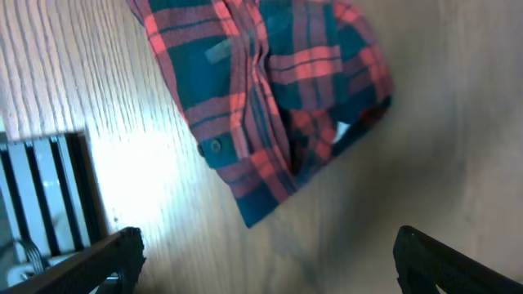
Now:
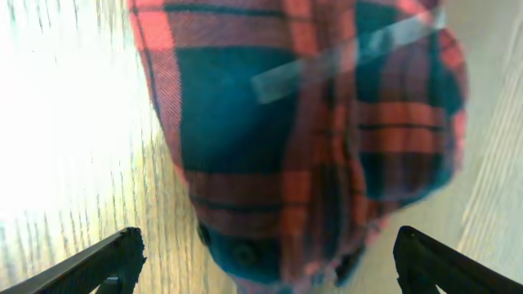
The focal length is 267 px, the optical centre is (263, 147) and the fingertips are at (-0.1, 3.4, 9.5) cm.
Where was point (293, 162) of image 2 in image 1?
[233, 90]
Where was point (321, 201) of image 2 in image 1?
[251, 106]
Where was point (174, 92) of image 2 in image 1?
[171, 72]
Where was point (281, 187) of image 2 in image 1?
[227, 103]
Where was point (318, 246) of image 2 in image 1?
[251, 129]
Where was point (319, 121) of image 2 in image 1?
[245, 66]
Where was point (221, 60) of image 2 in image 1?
[188, 48]
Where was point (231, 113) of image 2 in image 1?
[198, 73]
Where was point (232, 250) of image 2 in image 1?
[210, 146]
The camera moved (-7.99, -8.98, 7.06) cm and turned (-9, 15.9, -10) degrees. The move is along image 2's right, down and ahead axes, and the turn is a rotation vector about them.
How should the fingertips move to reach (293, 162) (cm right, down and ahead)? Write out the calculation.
In image 1: (233, 90)
Lens distortion: small
Corrected for the turn = (233, 90) rotated by (9, -15.9, 10) degrees = (166, 26)
Disparity in y = 26 - 162 = -136 px
Pixels from centre = 26 - 147 = -121 px
Depth = (focal length * move down - pixels from centre * move ahead) / disparity = (267 * (-8.98) - (-121) * 7.06) / (-136) = (-2397.66 - (-854.26)) / (-136) = -1543.4 / (-136) = 11.3 cm
Right of the camera = (x - centre x) * depth / focal length = (293 - 263) * 11.3 / 267 = 1.3 cm
Down from the camera = (y - centre y) * depth / focal length = (162 - 147) * 11.3 / 267 = 0.6 cm
Offset = (right, down, depth) - fingertips = (1.3, 0.6, 11.3) - (-0.1, 3.4, 9.5) = (1.4, -2.8, 1.8) cm
Would the fingertips close on that exact spot? no
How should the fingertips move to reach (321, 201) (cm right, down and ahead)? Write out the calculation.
In image 1: (251, 106)
Lens distortion: small
Corrected for the turn = (251, 106) rotated by (9, -15.9, 10) degrees = (184, 50)
Disparity in y = 50 - 201 = -151 px
Pixels from centre = 50 - 147 = -97 px
Depth = (focal length * move down - pixels from centre * move ahead) / disparity = (267 * (-8.98) - (-97) * 7.06) / (-151) = (-2397.66 - (-684.82)) / (-151) = -1712.84 / (-151) = 11.3 cm
Right of the camera = (x - centre x) * depth / focal length = (321 - 263) * 11.3 / 267 = 2.5 cm
Down from the camera = (y - centre y) * depth / focal length = (201 - 147) * 11.3 / 267 = 2.3 cm
Offset = (right, down, depth) - fingertips = (2.5, 2.3, 11.3) - (-0.1, 3.4, 9.5) = (2.6, -1.1, 1.8) cm
Would the fingertips close on that exact spot? no
